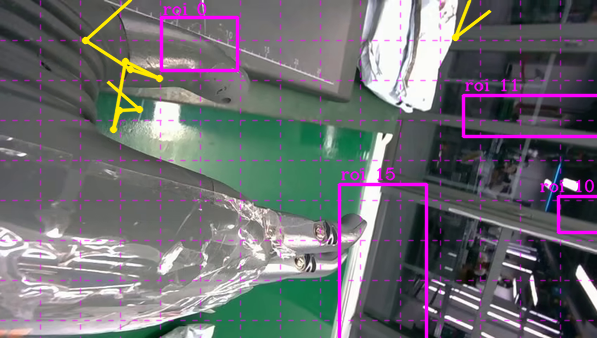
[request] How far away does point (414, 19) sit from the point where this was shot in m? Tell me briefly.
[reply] The range from the camera to point (414, 19) is 0.507 m.
